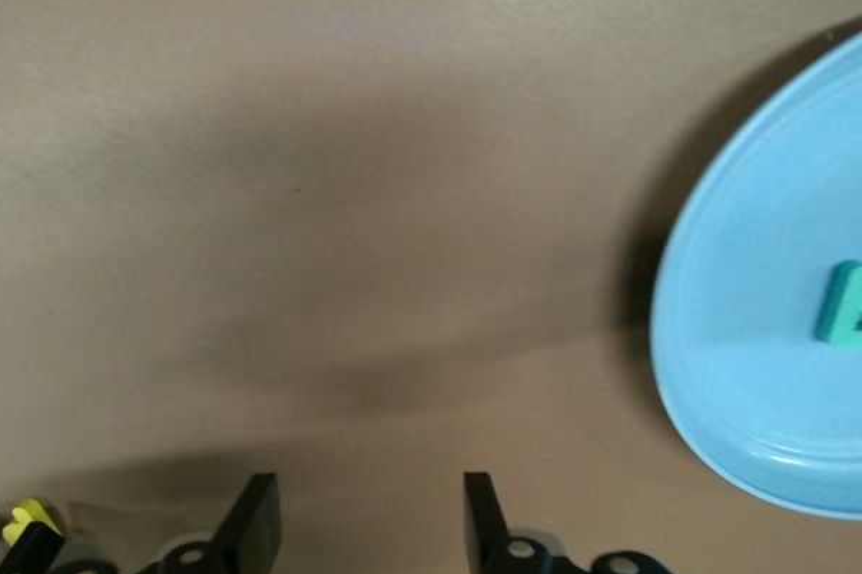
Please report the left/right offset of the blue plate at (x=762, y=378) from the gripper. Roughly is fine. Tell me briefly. Around 0.16 m right.
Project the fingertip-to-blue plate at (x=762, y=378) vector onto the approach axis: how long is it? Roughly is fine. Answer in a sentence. That'd be 0.06 m.
